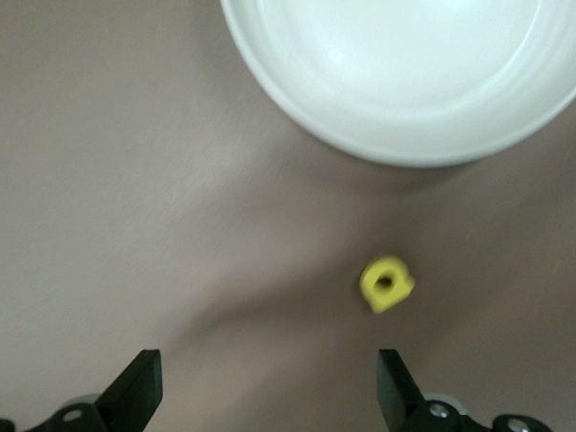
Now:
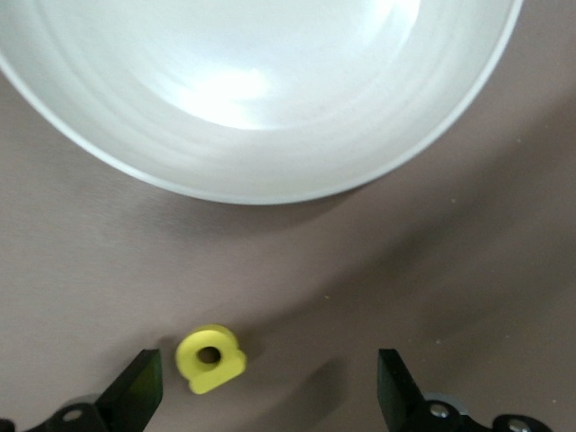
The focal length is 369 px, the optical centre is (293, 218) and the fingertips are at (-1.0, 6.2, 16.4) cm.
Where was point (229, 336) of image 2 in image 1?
[402, 265]
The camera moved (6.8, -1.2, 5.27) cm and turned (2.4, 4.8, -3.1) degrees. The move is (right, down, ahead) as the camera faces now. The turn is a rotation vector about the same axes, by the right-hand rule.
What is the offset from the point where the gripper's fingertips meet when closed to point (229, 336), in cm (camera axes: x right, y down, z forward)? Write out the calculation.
In image 1: (402, 265)
Lens distortion: small
Without the rotation = (402, 265) rotated by (-2.4, -4.8, 3.1) degrees = (367, 285)
Parallax in x = 367 - 229 = 138 px
Pixels from centre = 367 - 293 = 74 px
Depth = (focal length × move right - pixels from centre × move ahead) / parallax = (369 × 6.8 - 74 × 5.27) / 138 = (2509.2 - 389.98) / 138 = 2119.22 / 138 = 15.4 cm
Right of the camera = (x - centre x) × depth / focal length = (229 - 293) × 15.4 / 369 = -2.7 cm
Down from the camera = (y - centre y) × depth / focal length = (336 - 218) × 15.4 / 369 = 4.9 cm
From the fingertips = (right, down, depth) - fingertips = (-2.7, 4.9, 15.4) - (-1.0, 6.2, 16.4) = (-1.7, -1.3, -1.0) cm
Would the fingertips close on that exact spot? maybe
